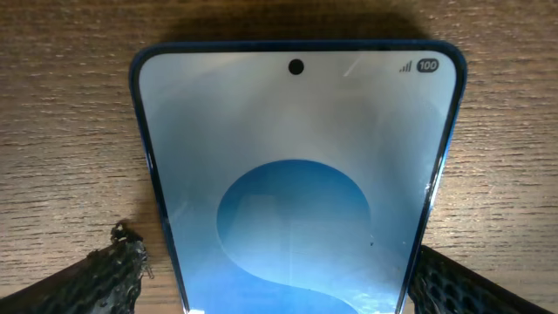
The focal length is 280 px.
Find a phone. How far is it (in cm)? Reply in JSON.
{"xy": [295, 129], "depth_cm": 6.8}
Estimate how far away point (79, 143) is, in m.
0.08
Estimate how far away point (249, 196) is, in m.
0.08
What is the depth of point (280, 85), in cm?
6.3
